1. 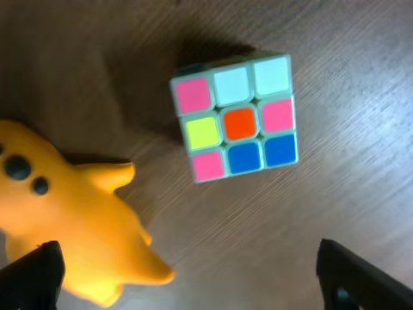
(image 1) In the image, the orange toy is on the left.
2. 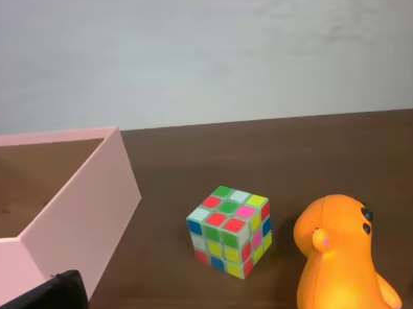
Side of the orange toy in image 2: right.
